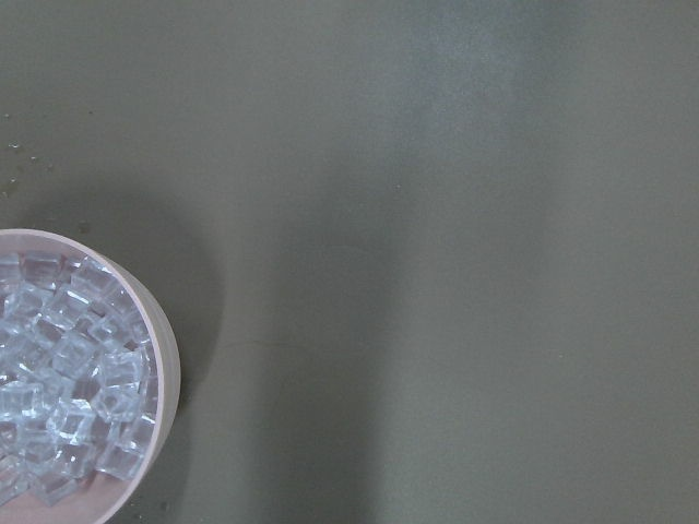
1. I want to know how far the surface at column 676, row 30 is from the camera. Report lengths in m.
0.378 metres
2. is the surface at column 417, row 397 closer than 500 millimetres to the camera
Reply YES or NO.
YES
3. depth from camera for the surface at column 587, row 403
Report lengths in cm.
36.4 centimetres
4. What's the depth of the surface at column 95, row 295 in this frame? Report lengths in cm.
34.5 centimetres
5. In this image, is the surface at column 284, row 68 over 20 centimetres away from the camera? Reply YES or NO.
YES
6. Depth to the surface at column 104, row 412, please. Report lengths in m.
0.342 metres
